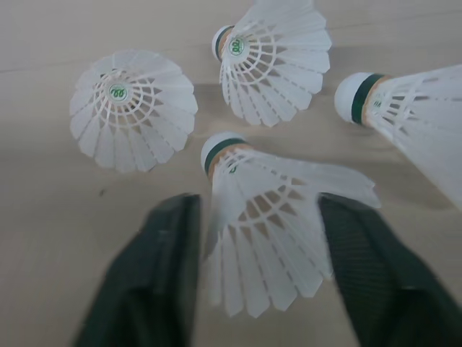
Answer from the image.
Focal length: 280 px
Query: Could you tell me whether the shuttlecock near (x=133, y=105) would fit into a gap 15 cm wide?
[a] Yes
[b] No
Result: a
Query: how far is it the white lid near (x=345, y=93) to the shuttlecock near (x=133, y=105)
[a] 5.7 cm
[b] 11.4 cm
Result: b
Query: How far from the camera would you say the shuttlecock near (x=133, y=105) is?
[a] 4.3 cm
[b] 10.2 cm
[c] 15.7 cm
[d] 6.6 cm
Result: c
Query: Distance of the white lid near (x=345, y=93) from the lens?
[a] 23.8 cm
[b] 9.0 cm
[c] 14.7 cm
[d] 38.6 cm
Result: c
